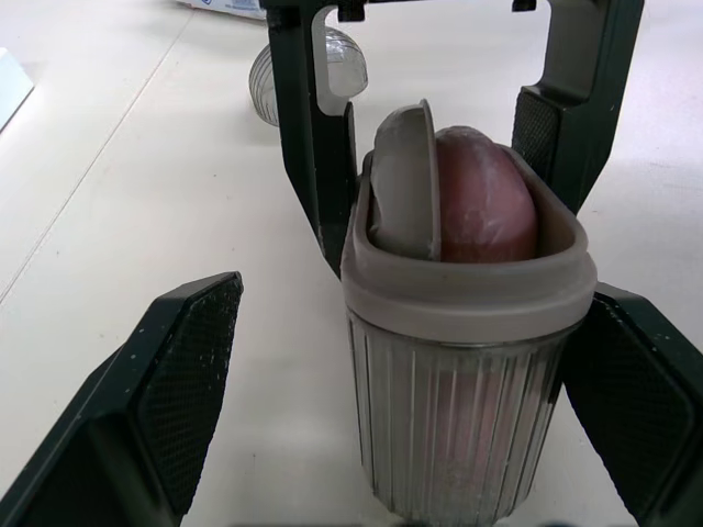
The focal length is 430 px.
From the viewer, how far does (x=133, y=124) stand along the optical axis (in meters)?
0.261

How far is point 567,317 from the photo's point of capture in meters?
0.070

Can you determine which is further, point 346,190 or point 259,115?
point 259,115

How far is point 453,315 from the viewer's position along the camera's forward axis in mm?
65

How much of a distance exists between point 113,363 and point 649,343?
0.260 feet

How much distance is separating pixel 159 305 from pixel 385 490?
2.66 inches

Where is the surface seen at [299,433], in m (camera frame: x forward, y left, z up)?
(0.124, 0.015, -0.049)

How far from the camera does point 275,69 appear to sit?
0.093 m

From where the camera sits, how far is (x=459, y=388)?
0.073 metres

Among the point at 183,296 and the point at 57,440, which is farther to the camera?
the point at 183,296

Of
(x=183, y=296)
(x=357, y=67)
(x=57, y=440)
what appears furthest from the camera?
(x=357, y=67)

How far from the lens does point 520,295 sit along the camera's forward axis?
2.58 inches

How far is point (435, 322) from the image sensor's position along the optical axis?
0.066m

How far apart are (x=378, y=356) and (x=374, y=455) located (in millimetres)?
35

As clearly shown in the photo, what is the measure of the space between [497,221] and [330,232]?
0.044m

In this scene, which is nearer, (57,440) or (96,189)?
(57,440)

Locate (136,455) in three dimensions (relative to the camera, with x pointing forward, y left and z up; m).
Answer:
(0.058, 0.029, -0.026)

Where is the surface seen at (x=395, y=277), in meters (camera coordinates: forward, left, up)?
(0.068, -0.007, -0.002)

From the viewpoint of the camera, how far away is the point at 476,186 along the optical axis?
74 mm

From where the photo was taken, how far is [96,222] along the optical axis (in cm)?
21.2

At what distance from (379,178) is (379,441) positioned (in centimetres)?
5.5

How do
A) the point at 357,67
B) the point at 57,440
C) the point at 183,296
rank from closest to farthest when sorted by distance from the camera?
the point at 57,440 < the point at 183,296 < the point at 357,67
